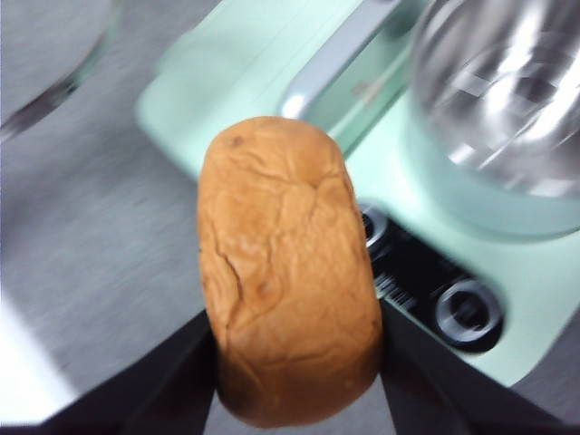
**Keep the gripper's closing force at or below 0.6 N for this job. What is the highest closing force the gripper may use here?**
The closing force may be at most 0.6 N.

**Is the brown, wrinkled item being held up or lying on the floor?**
It is being held up by the gripper.

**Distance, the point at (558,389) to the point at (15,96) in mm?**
~619 millimeters

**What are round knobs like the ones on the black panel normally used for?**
They are normally turned to adjust a setting, such as the heat on a stove.

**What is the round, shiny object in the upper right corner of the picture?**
A metal pot

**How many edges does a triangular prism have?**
Nine edges

